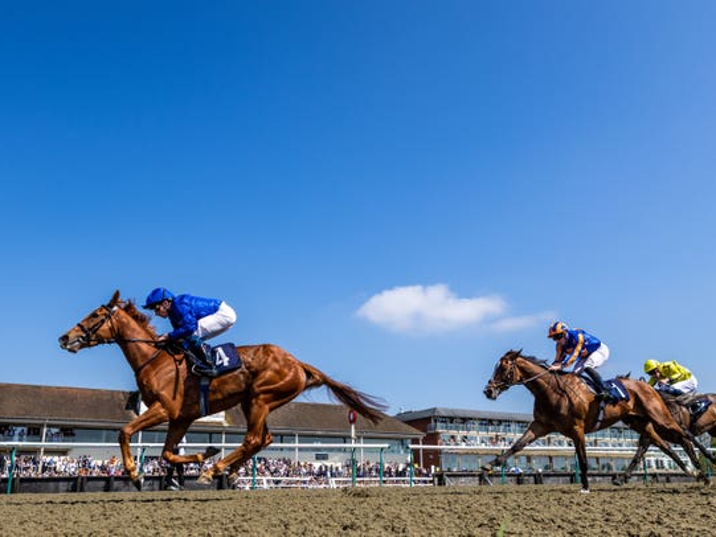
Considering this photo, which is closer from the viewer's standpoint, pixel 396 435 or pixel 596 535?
pixel 596 535

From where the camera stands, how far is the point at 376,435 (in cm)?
4157

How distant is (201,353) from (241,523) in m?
2.42

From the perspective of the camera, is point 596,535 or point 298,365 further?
point 298,365

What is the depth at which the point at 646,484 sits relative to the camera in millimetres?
11293

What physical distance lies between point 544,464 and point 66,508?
5149 cm

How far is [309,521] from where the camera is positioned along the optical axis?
4.20 m

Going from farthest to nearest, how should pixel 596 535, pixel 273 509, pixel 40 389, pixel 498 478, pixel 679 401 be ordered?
1. pixel 40 389
2. pixel 498 478
3. pixel 679 401
4. pixel 273 509
5. pixel 596 535

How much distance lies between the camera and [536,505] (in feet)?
16.8

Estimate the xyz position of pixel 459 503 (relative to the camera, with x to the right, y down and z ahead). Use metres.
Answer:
(0.89, 2.05, 5.47)

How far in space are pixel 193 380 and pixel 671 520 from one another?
4.36m

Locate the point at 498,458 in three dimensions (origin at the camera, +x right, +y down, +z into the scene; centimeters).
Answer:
(184, 250, 825)

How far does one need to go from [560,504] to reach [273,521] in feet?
8.47

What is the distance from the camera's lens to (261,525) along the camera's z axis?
4.02m

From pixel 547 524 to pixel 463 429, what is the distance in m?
60.3

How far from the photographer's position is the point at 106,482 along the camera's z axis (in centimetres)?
1021

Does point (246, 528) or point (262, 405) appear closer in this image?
point (246, 528)

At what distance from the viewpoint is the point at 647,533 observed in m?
3.68

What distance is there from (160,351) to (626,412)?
653 centimetres

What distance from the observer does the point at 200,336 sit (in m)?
6.52

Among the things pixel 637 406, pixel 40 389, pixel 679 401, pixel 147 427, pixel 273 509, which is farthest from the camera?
pixel 40 389

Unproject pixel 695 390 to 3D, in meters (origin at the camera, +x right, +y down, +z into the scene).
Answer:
(6.34, 2.31, 11.92)

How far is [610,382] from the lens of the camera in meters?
8.91
